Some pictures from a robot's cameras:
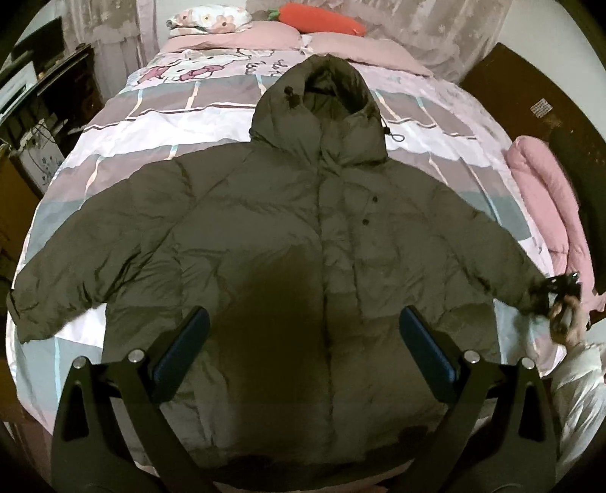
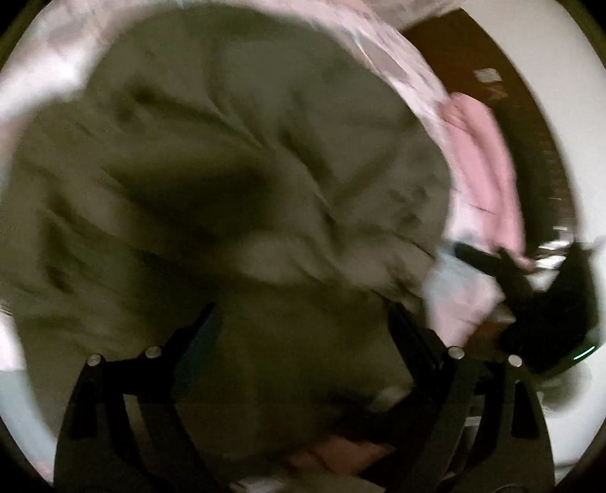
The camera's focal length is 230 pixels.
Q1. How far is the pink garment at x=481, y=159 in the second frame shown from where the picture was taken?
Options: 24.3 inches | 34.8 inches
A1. 24.3 inches

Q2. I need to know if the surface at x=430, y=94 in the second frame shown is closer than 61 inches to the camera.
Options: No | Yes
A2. Yes

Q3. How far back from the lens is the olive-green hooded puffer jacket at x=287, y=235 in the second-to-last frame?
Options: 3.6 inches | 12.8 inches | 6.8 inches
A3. 12.8 inches

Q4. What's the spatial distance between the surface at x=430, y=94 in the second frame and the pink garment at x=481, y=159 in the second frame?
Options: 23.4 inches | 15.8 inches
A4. 15.8 inches

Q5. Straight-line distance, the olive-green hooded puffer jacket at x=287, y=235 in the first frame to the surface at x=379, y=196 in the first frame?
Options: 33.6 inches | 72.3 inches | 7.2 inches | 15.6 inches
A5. 7.2 inches

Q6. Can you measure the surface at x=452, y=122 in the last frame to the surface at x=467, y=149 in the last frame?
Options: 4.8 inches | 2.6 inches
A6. 4.8 inches

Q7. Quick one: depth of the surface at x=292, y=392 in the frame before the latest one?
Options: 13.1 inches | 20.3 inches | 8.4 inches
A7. 8.4 inches

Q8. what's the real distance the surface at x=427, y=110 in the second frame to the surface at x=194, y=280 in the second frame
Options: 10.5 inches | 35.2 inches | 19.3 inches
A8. 35.2 inches

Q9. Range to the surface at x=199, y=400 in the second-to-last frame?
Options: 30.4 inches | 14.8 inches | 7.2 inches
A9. 7.2 inches

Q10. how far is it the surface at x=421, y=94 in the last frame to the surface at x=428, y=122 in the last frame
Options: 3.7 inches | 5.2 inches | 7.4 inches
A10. 7.4 inches

